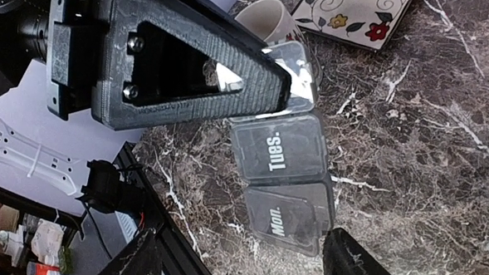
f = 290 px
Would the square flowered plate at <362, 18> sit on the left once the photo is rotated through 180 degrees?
yes

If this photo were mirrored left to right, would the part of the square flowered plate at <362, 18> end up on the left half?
yes

